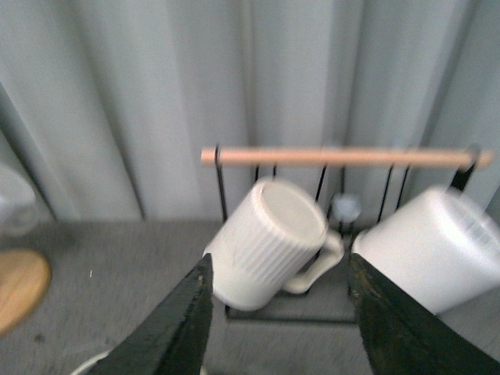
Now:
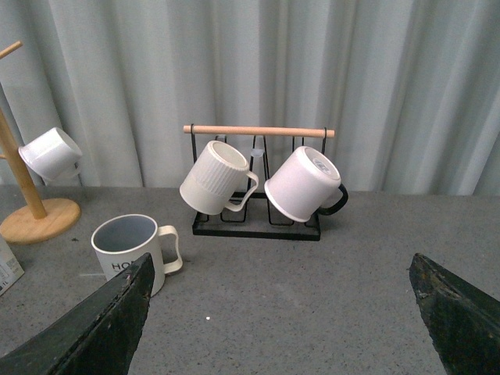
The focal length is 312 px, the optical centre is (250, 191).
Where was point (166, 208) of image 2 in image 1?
[179, 263]
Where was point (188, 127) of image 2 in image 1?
[210, 154]
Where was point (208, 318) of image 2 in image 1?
out of view
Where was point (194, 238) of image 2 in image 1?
[228, 331]
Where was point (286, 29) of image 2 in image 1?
out of view
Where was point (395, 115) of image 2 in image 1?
out of view
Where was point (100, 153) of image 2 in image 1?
[71, 179]
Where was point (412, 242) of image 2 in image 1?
out of view
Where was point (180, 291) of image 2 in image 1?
out of view
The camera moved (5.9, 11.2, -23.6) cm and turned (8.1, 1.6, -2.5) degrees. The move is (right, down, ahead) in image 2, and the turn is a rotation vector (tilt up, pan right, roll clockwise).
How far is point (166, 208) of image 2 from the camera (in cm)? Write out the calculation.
Same point in image 1: (179, 263)
Lens distortion: small
Corrected for the turn = (179, 263) rotated by (-8.1, -1.6, 2.5) degrees = (162, 308)
Parallax in y = 308 - 208 = 100 px
Pixels from centre = 308 - 191 = 117 px
Depth = (focal length × move down - pixels from centre × move ahead) / parallax = (312 × 11.2 - 117 × (-23.6)) / 100 = (3494.4 - (-2761.2)) / 100 = 6255.6 / 100 = 62.6 cm
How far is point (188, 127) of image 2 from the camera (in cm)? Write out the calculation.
Same point in image 1: (210, 154)
Lens distortion: small
Corrected for the turn = (210, 154) rotated by (-8.1, -1.6, 2.5) degrees = (202, 196)
Parallax in y = 196 - 127 = 69 px
Pixels from centre = 196 - 191 = 5 px
Depth = (focal length × move down - pixels from centre × move ahead) / parallax = (312 × 11.2 - 5 × (-23.6)) / 69 = (3494.4 - (-118)) / 69 = 3612.4 / 69 = 52.4 cm
